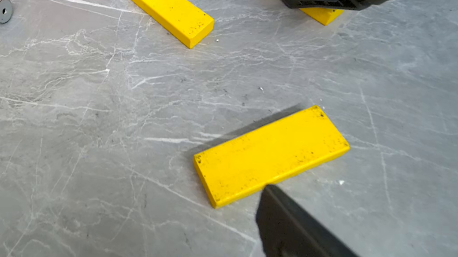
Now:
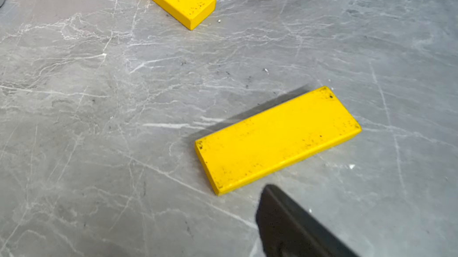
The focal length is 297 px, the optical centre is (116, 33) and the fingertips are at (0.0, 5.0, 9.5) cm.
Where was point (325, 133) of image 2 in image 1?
[316, 149]
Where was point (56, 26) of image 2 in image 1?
[61, 42]
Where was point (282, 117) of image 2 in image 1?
[276, 134]
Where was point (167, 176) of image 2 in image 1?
[167, 189]
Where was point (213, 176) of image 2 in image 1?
[210, 190]
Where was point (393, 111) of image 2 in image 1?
[380, 130]
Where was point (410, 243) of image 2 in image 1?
[396, 256]
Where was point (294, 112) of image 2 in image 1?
[288, 129]
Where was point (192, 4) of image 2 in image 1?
[191, 24]
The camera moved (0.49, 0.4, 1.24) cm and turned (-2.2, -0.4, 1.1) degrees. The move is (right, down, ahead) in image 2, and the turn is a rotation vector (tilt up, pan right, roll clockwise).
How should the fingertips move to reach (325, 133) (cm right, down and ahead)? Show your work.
In image 1: (316, 149)
Lens distortion: small
Without the rotation = (316, 149) rotated by (2.2, 0.4, -1.1) degrees = (318, 133)
Shift in x = 318 - 325 = -7 px, too small to triangulate
Estimated depth ~ 17.3 cm
Right of the camera ~ 12.3 cm
Down from the camera ~ 5.5 cm
From the fingertips = (right, down, depth) - fingertips = (12.3, 5.5, 17.3) - (0.0, 5.0, 9.5) = (12.3, 0.5, 7.8) cm
Between the fingers? no
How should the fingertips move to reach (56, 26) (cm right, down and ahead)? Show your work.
In image 1: (61, 42)
Lens distortion: small
Without the rotation = (61, 42) rotated by (2.2, 0.4, -1.1) degrees = (63, 32)
Shift in x = 63 - 56 = 7 px, too small to triangulate
Estimated depth ~ 28.1 cm
Right of the camera = (x - centre x) * depth / focal length = (56 - 116) * 28.1 / 297 = -5.7 cm
Down from the camera = (y - centre y) * depth / focal length = (26 - 33) * 28.1 / 297 = -0.7 cm
From the fingertips = (right, down, depth) - fingertips = (-5.7, -0.7, 28.1) - (0.0, 5.0, 9.5) = (-5.7, -5.7, 18.6) cm
Between the fingers? no
